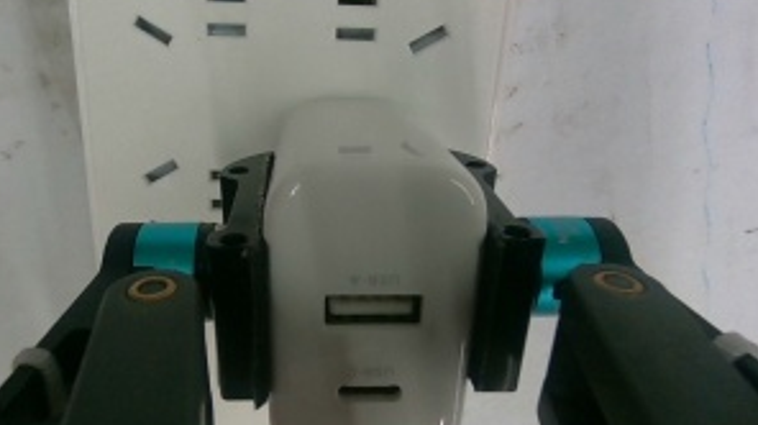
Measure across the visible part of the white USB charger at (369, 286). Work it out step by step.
True size: about 3.2 cm
Opposite edges: (270, 286), (475, 286)
Size in pixels = 475 - 270 = 205 px
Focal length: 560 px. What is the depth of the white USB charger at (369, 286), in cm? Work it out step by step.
Distance from the camera = focal length * true size / size in pixels = 560 * 3.2 / 205 = 8.7 cm
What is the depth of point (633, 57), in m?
0.138
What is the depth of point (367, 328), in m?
0.088
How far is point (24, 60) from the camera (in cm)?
13.8
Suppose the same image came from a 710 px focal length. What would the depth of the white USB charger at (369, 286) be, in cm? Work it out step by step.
Distance from the camera = focal length * true size / size in pixels = 710 * 3.2 / 205 = 11.1 cm
